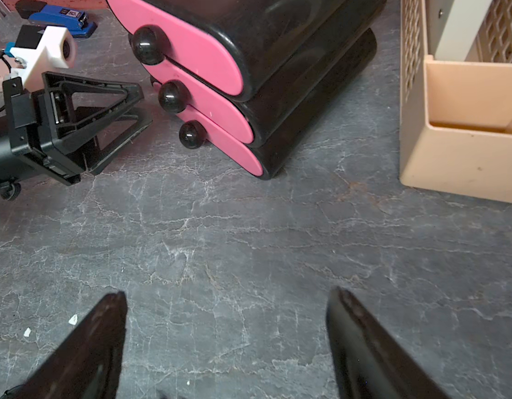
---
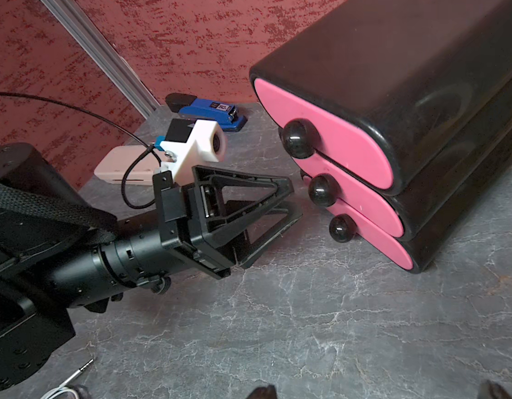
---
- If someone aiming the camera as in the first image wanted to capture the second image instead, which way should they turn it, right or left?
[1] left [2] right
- 1
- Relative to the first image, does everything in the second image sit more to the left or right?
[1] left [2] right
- 2
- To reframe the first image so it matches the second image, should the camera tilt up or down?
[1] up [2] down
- 1
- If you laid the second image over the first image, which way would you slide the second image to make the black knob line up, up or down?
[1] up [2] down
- 1
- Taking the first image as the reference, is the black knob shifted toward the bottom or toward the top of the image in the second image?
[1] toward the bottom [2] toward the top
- 1
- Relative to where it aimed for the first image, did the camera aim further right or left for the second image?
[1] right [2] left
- 2
